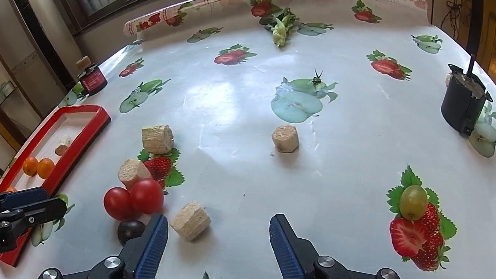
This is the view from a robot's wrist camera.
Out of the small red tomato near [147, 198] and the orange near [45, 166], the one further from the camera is the orange.
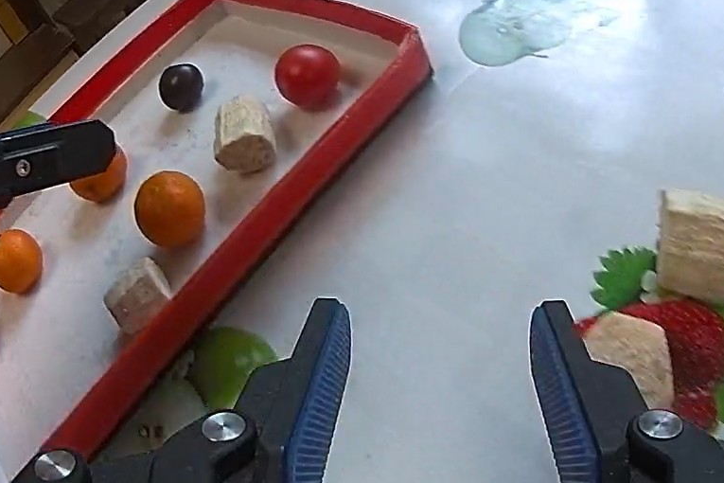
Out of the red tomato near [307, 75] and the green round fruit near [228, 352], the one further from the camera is the red tomato.
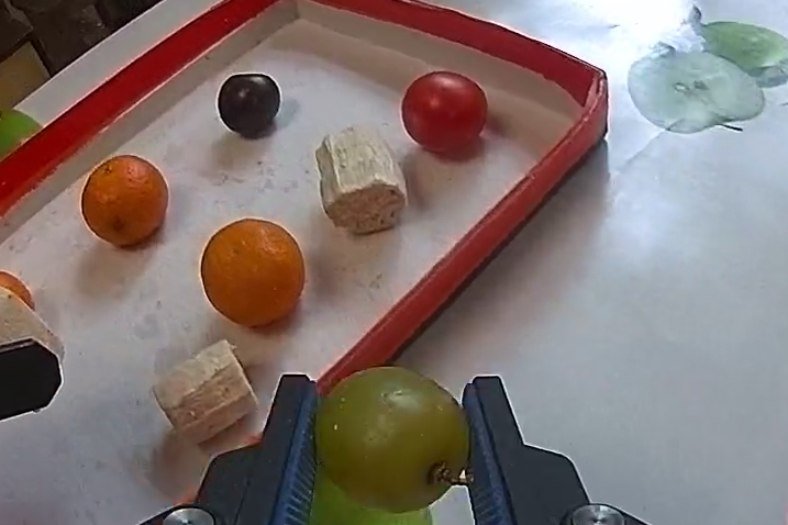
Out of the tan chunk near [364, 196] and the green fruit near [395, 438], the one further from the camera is the tan chunk.
